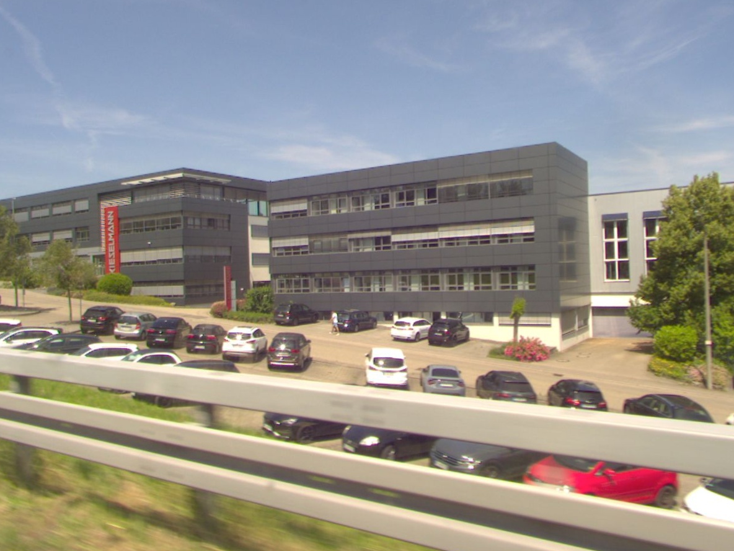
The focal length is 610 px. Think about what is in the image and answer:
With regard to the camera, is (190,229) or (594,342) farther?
(190,229)

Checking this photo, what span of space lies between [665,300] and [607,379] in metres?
17.5

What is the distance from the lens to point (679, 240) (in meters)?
38.5

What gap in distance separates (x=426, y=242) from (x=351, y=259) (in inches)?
286

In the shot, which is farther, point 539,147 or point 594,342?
point 594,342

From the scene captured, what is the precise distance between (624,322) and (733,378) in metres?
14.5

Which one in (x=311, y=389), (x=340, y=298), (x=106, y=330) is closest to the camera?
(x=311, y=389)

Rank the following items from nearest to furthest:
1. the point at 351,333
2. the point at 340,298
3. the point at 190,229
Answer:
the point at 351,333 < the point at 340,298 < the point at 190,229

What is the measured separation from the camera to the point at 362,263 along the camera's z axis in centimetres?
5058

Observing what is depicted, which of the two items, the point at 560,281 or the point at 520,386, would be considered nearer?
the point at 520,386

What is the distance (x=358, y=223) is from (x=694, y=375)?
1063 inches

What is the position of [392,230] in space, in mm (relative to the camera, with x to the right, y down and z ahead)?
(2050, -3517, 49279)

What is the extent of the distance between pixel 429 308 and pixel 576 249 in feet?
45.1

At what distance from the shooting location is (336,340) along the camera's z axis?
42019 mm

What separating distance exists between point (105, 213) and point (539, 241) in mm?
49636

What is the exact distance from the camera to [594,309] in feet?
167

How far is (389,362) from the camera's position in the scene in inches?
1063

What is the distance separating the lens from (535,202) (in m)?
42.9

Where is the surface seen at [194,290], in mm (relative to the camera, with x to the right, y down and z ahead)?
(-19555, 1629, 68550)

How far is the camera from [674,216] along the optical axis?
41.7 m

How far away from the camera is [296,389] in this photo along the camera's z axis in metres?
26.4

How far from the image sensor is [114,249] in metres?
68.2

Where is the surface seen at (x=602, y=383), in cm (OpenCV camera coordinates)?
(1263, 554, 3279)
